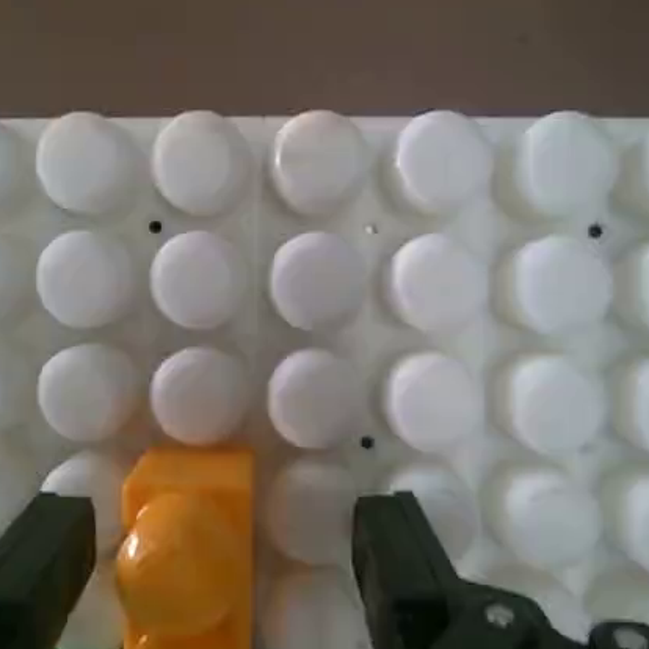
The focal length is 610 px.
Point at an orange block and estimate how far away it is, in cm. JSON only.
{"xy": [184, 563], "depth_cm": 12.8}
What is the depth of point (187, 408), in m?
0.164
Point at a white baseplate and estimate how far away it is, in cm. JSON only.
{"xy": [458, 309], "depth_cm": 15.9}
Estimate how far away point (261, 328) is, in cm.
16.8
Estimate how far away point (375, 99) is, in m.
0.189
